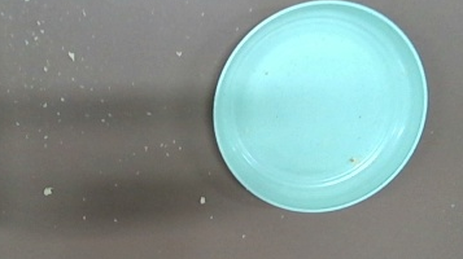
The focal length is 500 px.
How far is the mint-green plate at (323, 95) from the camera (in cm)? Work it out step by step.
True span: about 19.9 cm
Edge pixels: (214, 106), (427, 106)
Span in pixels = 427 - 214 = 213 px
Depth = focal length * true span / span in pixels = 500 * 19.9 / 213 = 46.7 cm
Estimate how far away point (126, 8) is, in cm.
45.3
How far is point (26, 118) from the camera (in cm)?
47.2
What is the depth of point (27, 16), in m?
0.450
